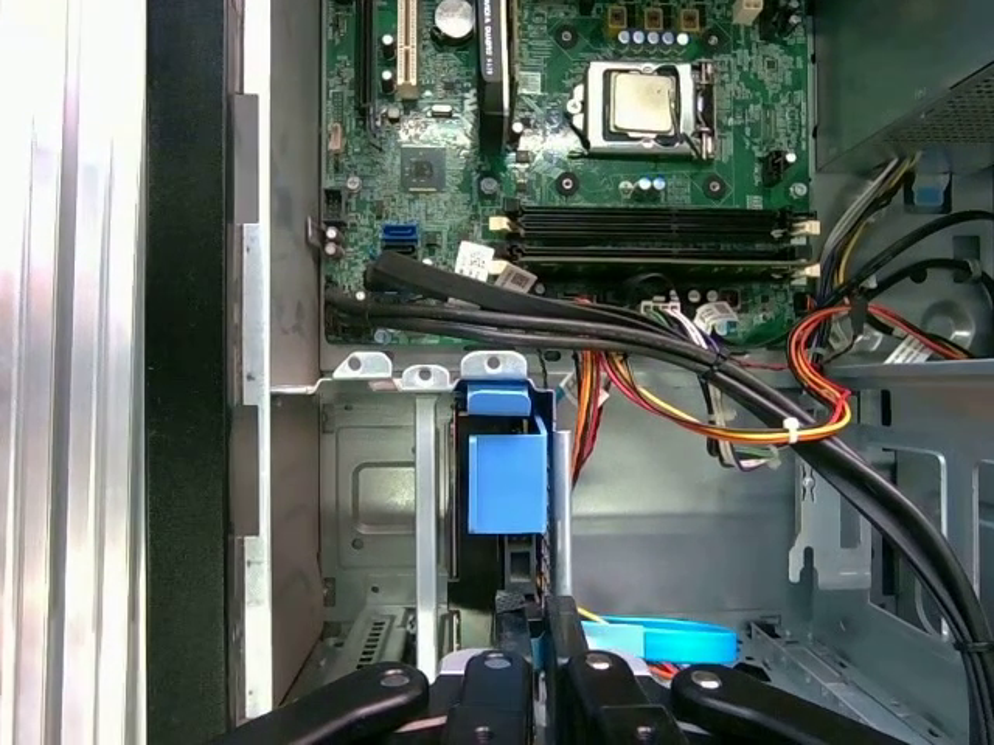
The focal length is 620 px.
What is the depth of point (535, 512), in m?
0.16
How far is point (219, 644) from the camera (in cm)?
14.2
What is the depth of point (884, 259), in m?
0.30
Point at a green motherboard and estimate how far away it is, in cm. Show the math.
Position in the image: (409, 162)
Endpoints: (325, 145), (808, 145)
Size in the image = 808 − 325 = 483 px
Physical size ≈ 24.6 cm
Distance = focal length × physical size ÷ size in the image = 620 × 24.6 ÷ 483 = 31.6 cm
